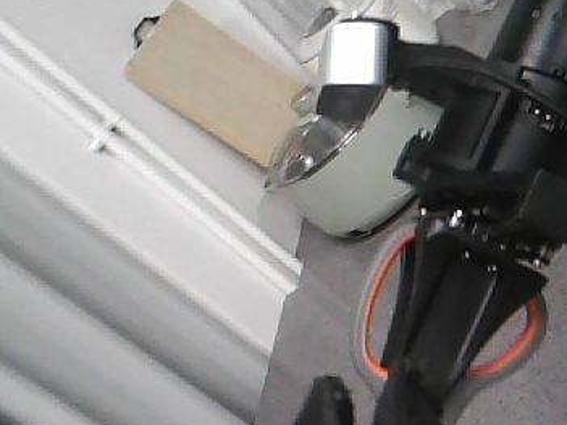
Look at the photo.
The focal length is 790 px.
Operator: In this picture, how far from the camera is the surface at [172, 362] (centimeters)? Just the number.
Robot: 98.6
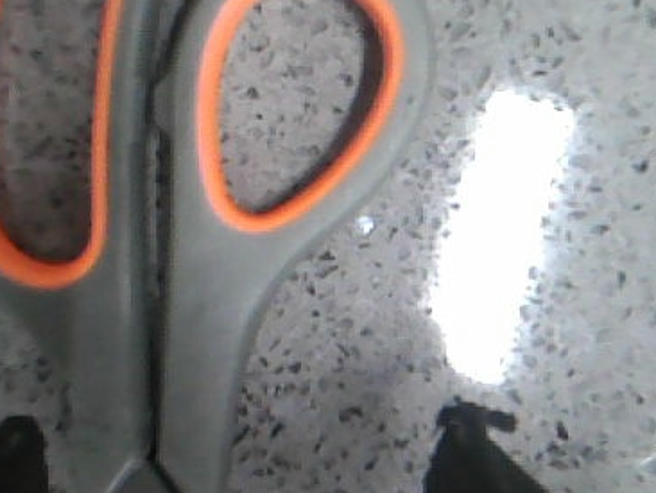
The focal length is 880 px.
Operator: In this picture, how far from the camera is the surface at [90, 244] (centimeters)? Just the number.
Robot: 13.6
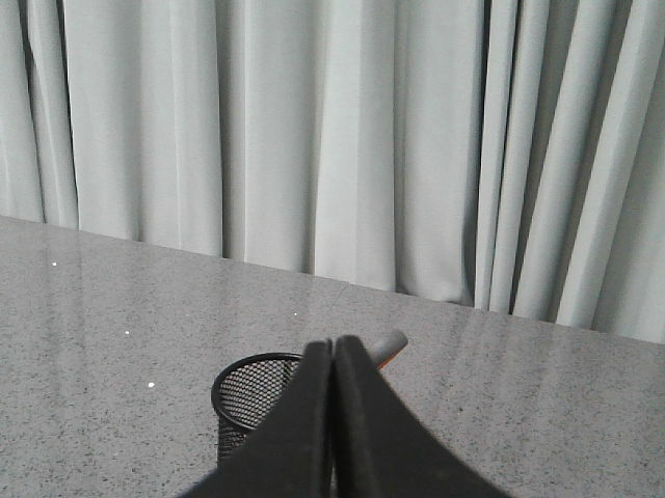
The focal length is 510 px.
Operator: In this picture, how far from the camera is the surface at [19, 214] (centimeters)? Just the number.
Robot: 90.9
